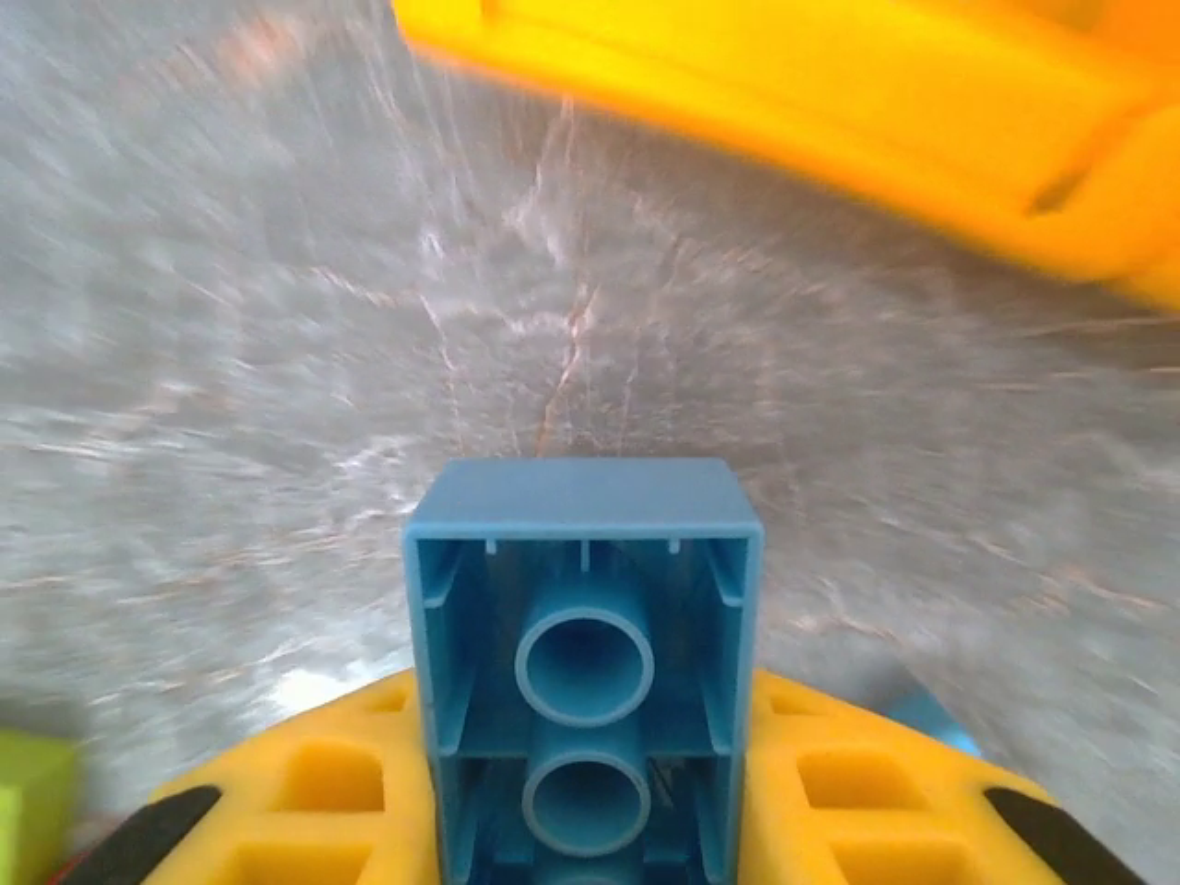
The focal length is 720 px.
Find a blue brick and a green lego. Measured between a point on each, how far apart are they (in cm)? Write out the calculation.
Blue brick: at (583, 589), depth: about 6.9 cm
Green lego: at (39, 766), depth: about 14.9 cm
Difference in the image plane: about 12.7 cm
Depth difference = 14.9 - 6.9 = 8.0 cm
Distance = sqrt(difference in the image plane^2 + depth difference^2) = sqrt(12.7^2 + 8.0^2) = 15.0 cm
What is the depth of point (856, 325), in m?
0.142
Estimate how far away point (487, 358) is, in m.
0.147
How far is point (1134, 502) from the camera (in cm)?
14.1
